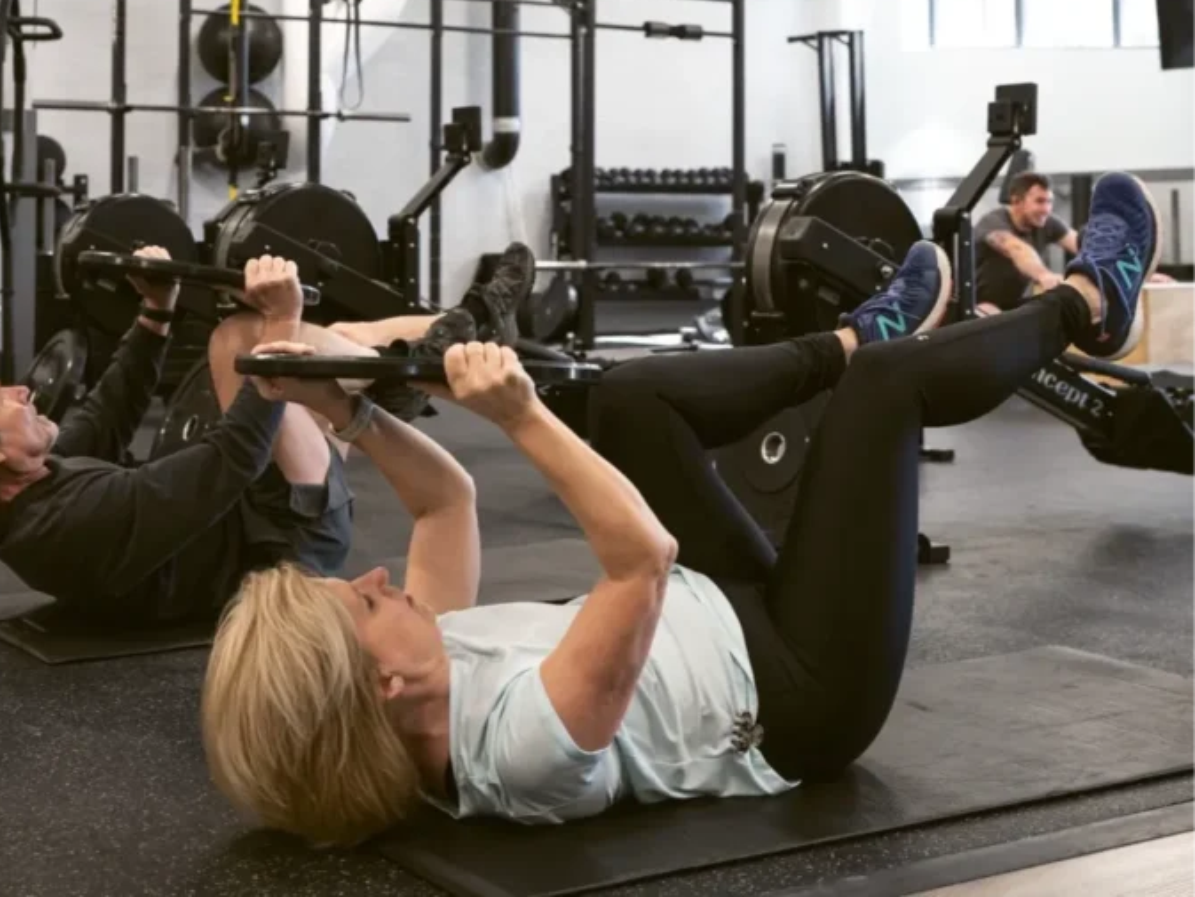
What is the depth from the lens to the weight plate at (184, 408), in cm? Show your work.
Edges: (210, 369), (149, 459)
Physical span parallel to the image plane ≈ 23.2 cm
Apparent span = sqrt((210 - 149)^2 + (459 - 369)^2) = 109 px
Focal length ≈ 1600 px
Distance = focal length * physical span / apparent span = 1600 * 23.2 / 109 = 340.6 cm
